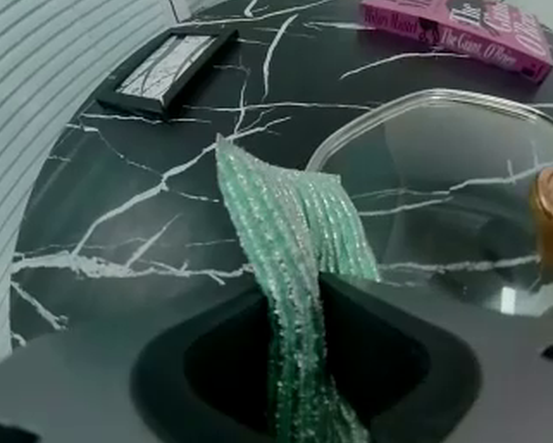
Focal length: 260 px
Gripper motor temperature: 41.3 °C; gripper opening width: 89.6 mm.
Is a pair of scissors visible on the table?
No, none is visible.
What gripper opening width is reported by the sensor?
89.6 mm
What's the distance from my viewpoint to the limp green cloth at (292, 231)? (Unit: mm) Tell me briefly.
The depth is 100 millimetres.
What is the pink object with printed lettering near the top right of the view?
A book
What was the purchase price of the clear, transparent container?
The price of the container cannot be determined from the photo.
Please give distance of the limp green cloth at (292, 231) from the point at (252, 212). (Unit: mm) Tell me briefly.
I get 17 millimetres.
